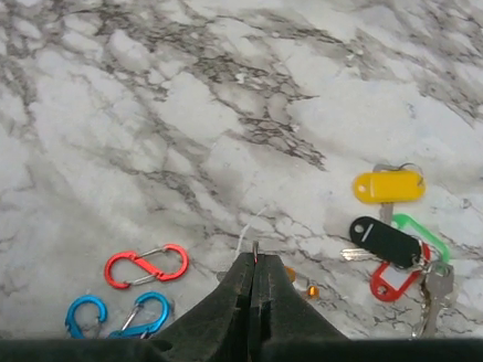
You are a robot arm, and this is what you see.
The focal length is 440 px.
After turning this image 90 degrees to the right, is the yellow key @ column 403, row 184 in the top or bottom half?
bottom
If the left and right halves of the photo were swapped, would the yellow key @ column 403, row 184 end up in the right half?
no
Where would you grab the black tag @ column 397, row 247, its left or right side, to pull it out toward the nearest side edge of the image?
right
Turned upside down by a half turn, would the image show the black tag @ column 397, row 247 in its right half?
no
